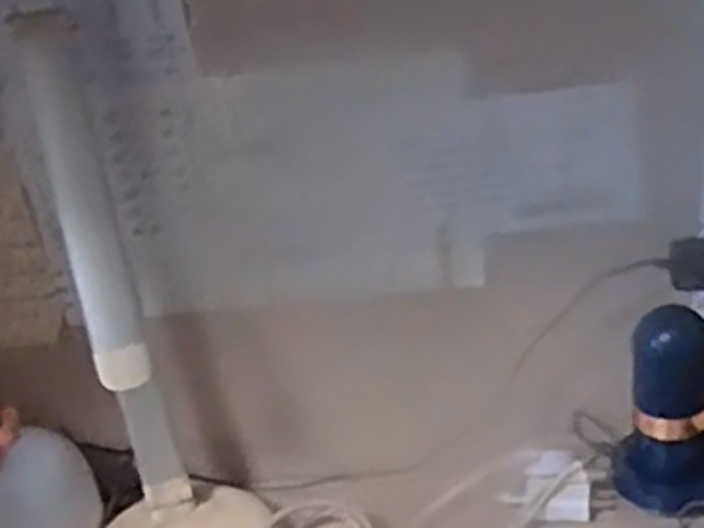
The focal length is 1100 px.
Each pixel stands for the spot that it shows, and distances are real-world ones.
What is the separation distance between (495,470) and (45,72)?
0.453 meters

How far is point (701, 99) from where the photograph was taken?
733 mm

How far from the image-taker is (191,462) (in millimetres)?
942

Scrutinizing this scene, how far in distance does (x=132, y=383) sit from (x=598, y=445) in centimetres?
37.7

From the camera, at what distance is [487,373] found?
0.887m

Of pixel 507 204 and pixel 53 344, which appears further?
pixel 53 344

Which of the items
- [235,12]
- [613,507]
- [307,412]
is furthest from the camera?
[307,412]

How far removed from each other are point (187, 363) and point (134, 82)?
263 mm

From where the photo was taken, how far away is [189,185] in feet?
2.840

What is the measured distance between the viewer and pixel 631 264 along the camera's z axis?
31.72 inches

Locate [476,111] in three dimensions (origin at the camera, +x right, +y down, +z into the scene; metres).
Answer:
(0.090, -0.109, 0.800)

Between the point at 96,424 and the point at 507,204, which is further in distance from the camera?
the point at 96,424

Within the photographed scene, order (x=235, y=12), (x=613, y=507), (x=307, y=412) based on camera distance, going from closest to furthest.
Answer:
1. (x=235, y=12)
2. (x=613, y=507)
3. (x=307, y=412)

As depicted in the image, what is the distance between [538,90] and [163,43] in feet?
0.868

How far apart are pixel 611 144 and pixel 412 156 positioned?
0.148 m

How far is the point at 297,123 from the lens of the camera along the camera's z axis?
834 millimetres

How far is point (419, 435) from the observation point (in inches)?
36.17

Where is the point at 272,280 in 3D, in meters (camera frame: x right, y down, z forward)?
(-0.064, 0.014, 0.908)

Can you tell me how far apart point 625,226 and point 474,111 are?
0.139 meters

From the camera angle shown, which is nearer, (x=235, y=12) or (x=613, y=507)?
(x=235, y=12)

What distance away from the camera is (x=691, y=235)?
782 mm

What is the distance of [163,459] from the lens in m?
0.874

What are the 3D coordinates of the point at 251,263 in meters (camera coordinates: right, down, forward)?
(-0.081, 0.000, 0.902)
